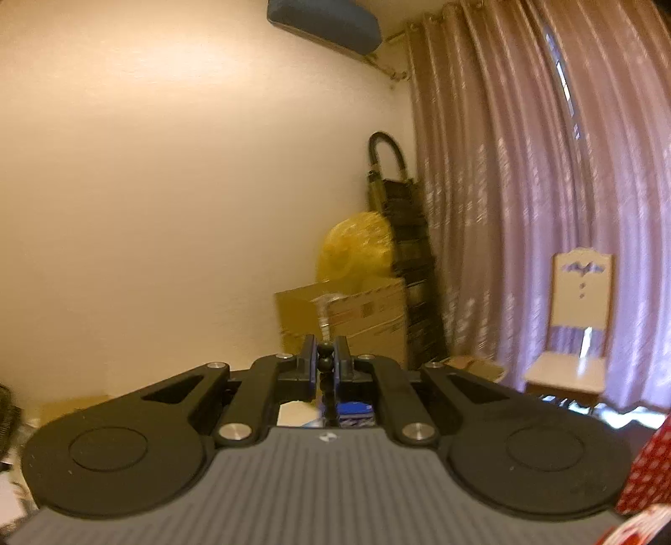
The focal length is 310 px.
Query: what is distance between the spot at pixel 195,337 and the spot at pixel 416,84
[A] 141.9 centimetres
[B] 206.3 centimetres
[C] 300.2 centimetres
Result: B
Query: Is the distance from the camera to the spot at pixel 416,84 smaller than the distance from the camera to the spot at pixel 565,159?
[A] Yes
[B] No
Result: B
Query: what is distance between the spot at pixel 565,159 and the spot at pixel 126,145
[A] 105.3 centimetres
[B] 204.2 centimetres
[C] 396.0 centimetres
Result: B
Query: depth of the spot at pixel 195,337
[A] 114.3 centimetres
[B] 72.5 centimetres
Result: A
Query: 260 centimetres — is the spot at pixel 167,146 closer than that to the camera?
[A] Yes
[B] No
Result: A
Query: Can you see whether the spot at pixel 126,145 or the spot at pixel 211,312 is farther from the camera?
[A] the spot at pixel 126,145
[B] the spot at pixel 211,312
Result: B
Query: So how far away from us is the spot at pixel 367,137 in this picture?
[A] 102.6 centimetres
[B] 59.0 centimetres
[C] 178.2 centimetres
[D] 309.8 centimetres
Result: C
